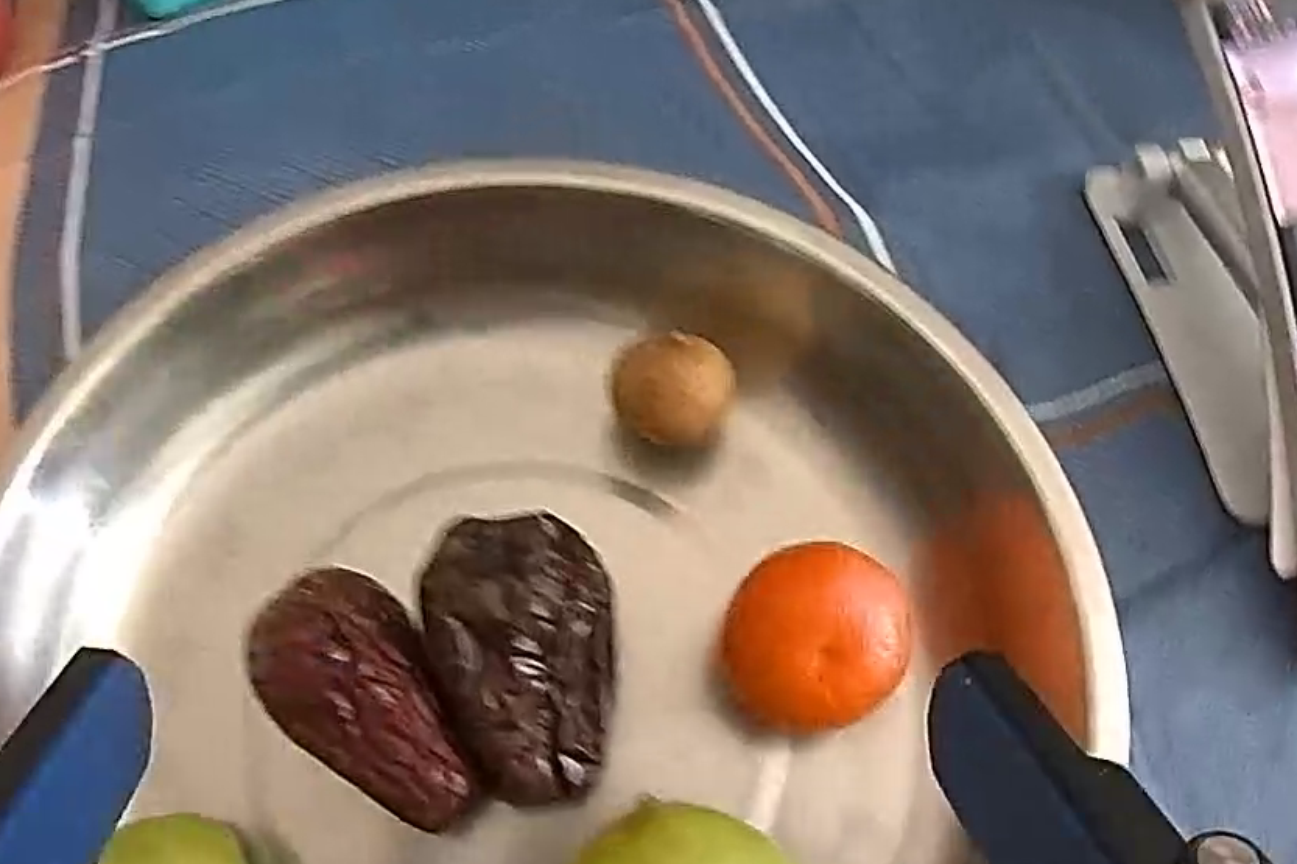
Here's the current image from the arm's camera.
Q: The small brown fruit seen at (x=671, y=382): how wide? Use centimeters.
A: ~2.5 centimeters.
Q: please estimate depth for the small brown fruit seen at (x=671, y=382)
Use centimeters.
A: ~19.3 centimeters.
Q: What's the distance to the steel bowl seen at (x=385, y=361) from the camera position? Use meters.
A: ~0.219 meters.
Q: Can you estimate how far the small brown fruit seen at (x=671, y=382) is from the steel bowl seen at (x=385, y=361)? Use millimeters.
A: ~68 millimeters.
